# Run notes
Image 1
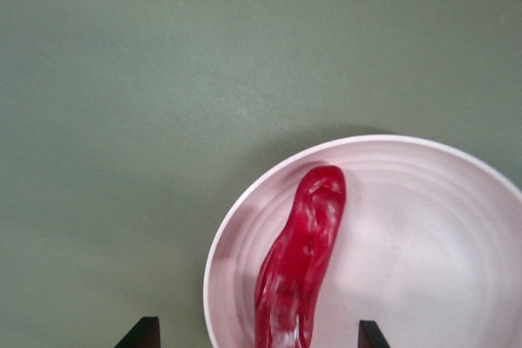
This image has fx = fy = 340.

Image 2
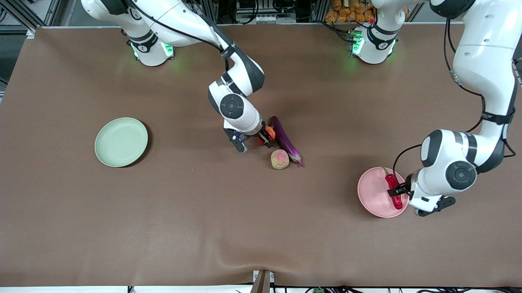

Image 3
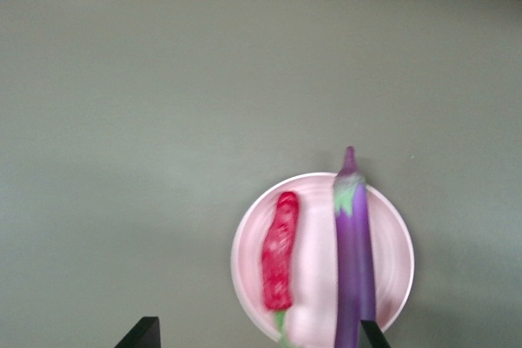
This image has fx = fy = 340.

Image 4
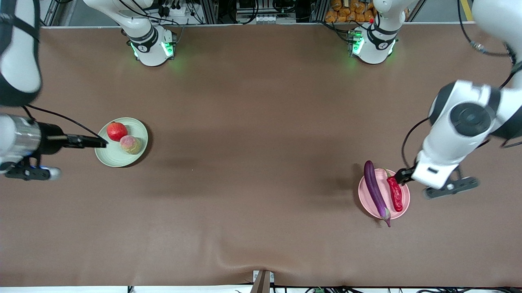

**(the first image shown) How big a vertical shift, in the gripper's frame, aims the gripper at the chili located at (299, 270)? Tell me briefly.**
1.2 inches up relative to the gripper axis.

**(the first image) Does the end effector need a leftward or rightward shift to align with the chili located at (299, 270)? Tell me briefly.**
Confirmed: right.

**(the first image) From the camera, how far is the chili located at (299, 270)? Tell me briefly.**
About 7.1 inches from the camera.

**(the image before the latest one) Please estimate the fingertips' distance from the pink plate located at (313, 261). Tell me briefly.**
About 9.4 inches straight-line.

